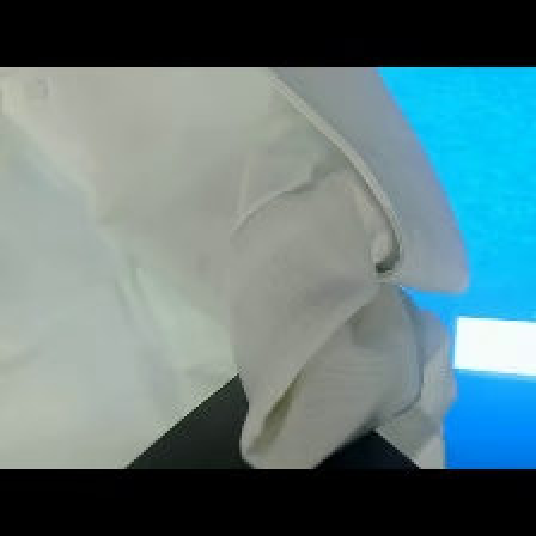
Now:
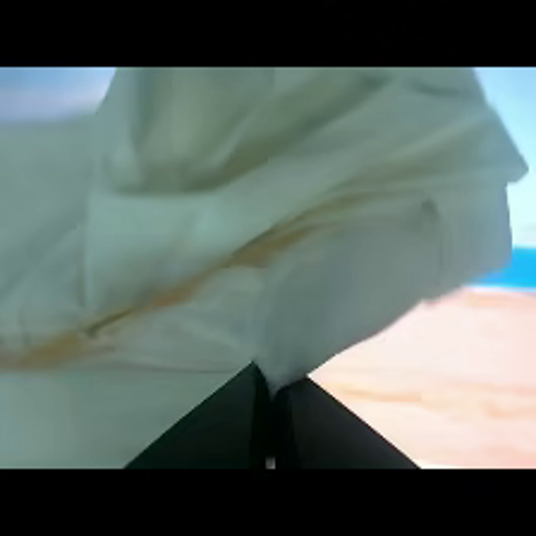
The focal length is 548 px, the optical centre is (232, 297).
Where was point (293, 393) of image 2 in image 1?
on the gripper
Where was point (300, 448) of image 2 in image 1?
on the gripper
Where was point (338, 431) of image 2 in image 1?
on the gripper
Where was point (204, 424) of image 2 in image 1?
on the gripper
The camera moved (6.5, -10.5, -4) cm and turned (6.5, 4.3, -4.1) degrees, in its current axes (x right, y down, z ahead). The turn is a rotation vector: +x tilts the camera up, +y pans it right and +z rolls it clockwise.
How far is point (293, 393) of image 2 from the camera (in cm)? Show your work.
Same point in image 1: it moves with the camera, so can't triangulate
Depth by eye ≈ 13.7 cm
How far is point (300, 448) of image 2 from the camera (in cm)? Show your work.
Same point in image 1: it moves with the camera, so can't triangulate
Depth by eye ≈ 11.1 cm
